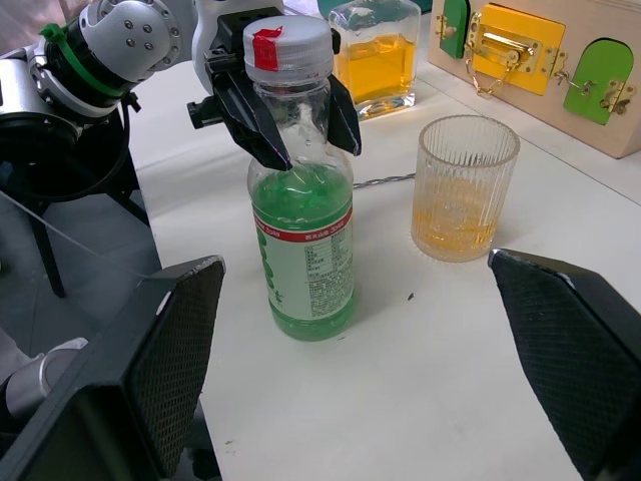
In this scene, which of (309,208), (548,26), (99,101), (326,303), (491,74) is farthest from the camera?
(491,74)

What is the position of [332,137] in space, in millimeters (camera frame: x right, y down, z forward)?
(6, -53, 214)

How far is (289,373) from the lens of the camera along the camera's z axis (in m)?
0.258

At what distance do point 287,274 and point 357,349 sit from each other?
8.1 cm

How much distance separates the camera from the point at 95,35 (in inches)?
10.27

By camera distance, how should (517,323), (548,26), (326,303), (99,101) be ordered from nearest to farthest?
(517,323), (326,303), (99,101), (548,26)

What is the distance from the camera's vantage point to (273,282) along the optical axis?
9.45 inches

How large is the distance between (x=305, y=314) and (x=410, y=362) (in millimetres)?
76

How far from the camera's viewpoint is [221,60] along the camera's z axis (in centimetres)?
20.0

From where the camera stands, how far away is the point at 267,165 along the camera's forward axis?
19.5 centimetres

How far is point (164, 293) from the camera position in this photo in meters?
0.072

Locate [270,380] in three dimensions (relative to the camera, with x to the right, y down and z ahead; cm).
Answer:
(-3.2, 9.4, 25.5)

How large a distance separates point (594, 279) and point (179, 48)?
0.291m

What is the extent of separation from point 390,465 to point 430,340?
86 mm

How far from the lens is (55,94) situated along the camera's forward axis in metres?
0.283

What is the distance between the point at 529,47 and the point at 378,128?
0.594 feet

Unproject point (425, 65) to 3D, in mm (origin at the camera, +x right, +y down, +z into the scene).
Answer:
(152, -247, 566)

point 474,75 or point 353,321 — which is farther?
point 474,75

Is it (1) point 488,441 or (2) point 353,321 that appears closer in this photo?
(1) point 488,441

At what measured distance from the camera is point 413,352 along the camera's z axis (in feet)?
0.863

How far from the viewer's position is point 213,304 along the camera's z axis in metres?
0.097

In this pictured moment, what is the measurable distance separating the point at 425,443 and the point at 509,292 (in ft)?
0.543
